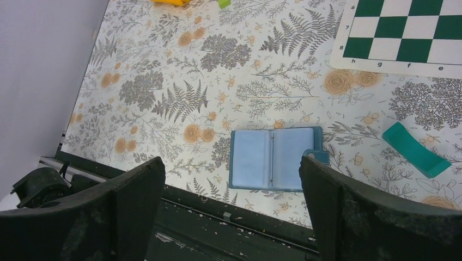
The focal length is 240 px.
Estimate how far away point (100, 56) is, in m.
0.711
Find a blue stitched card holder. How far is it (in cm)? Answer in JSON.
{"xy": [267, 150], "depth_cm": 39.1}
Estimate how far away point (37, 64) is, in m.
0.692
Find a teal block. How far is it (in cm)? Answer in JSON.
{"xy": [430, 164], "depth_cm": 28.6}
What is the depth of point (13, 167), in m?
0.678
